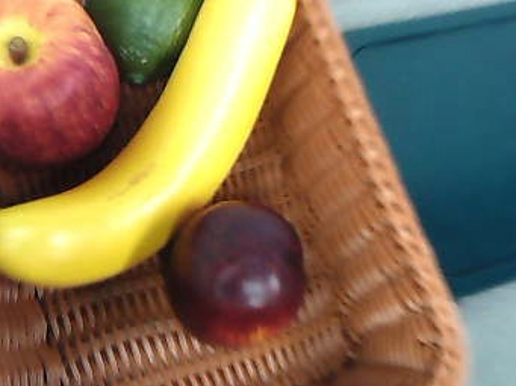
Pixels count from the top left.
Width of the plum please. Tell me briefly.
The width of the plum is 5.9 cm.
Estimate the distance that separates the basket at column 368, row 354 and the plum at column 236, row 274. Use a full sentence.
The vector from the basket to the plum has a length of 8.4 cm.
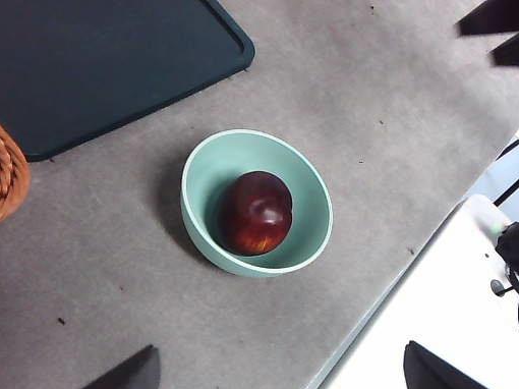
Estimate the distance that separates the bowl at column 202, row 168 and the plum at column 254, row 213. Use a full sentence.
The vector from the bowl to the plum has a length of 6.0 cm.
